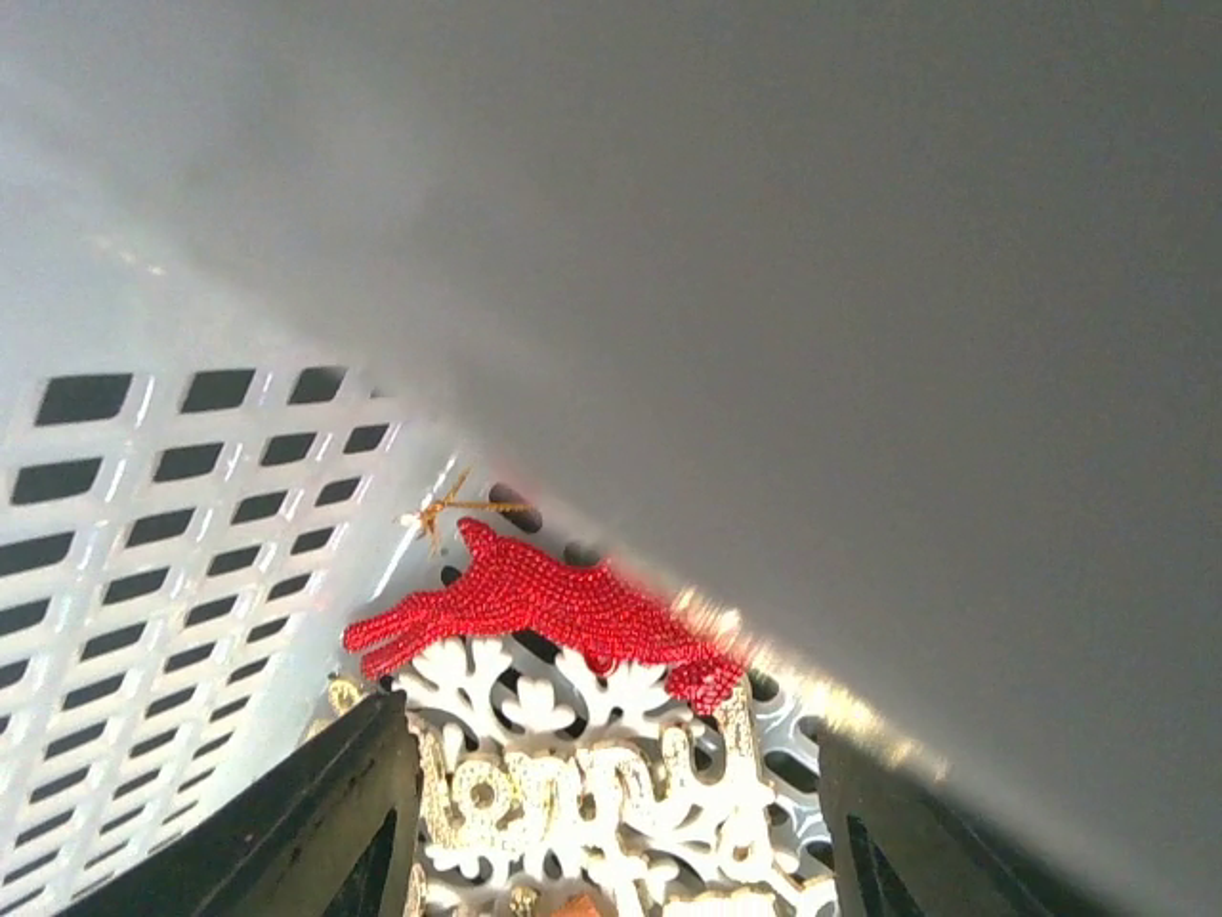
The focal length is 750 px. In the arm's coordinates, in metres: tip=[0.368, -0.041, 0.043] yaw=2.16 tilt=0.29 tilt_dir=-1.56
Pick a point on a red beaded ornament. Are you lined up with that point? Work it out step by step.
Red beaded ornament: pixel (545, 608)
Spot straight below the gripper: (661, 629)
Error right in the picture ≈ -0.018 m
Error up in the picture ≈ 0.001 m
Picture right, in the arm's axes = (cos(yaw), sin(yaw)) = (cos(2.16), sin(2.16)) = (-0.556, 0.831)
Picture up, in the arm's axes = (-sin(yaw), cos(yaw)) = (-0.831, -0.556)
Move = error right × picture right + error up × picture up = -0.018 × (-0.556, 0.831) + 0.001 × (-0.831, -0.556) = (0.009, -0.016) m
Target = tip + move = (0.368, -0.041) + (0.009, -0.016) = (0.377, -0.057) m
Distance to move = √(0.009² + (-0.016)²) = 0.018 m
Lined up (within 0.02 m)? 0.018 < 0.02, so yes
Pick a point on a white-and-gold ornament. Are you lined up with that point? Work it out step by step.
White-and-gold ornament: pixel (611, 784)
Spot straight below the gripper: (661, 629)
Error right in the picture ≈ -0.007 m
Error up in the picture ≈ -0.027 m
Picture right, in the arm's axes = (cos(yaw), sin(yaw)) = (cos(2.16), sin(2.16)) = (-0.556, 0.831)
Picture up, in the arm's axes = (-sin(yaw), cos(yaw)) = (-0.831, -0.556)
Move = error right × picture right + error up × picture up = -0.007 × (-0.556, 0.831) + (-0.027) × (-0.831, -0.556) = (0.026, 0.009) m
Target = tip + move = (0.368, -0.041) + (0.026, 0.009) = (0.394, -0.032) m
Distance to move = √(0.026² + 0.009²) = 0.028 m
Lined up (within 0.02 m)? 0.028 ≥ 0.02, so no
